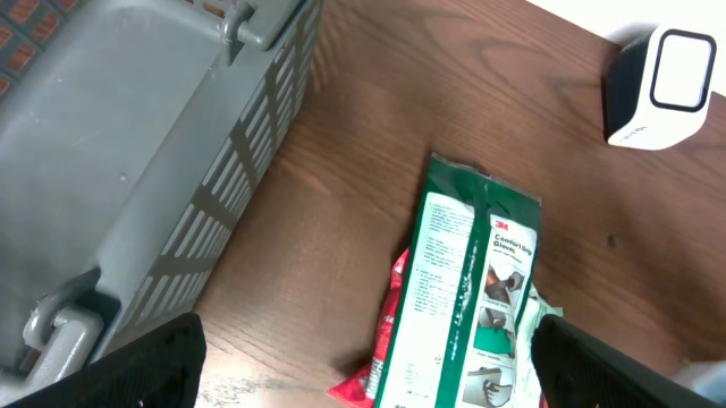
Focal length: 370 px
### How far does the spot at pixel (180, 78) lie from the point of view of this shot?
That's 39.0 centimetres.

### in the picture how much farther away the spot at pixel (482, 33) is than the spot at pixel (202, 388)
Roughly 12.6 centimetres farther from the camera.

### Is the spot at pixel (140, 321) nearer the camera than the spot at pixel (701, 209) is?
yes

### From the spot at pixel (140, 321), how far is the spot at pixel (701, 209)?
Close to 61.7 centimetres.

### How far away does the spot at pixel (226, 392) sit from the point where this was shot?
34.2 centimetres from the camera.

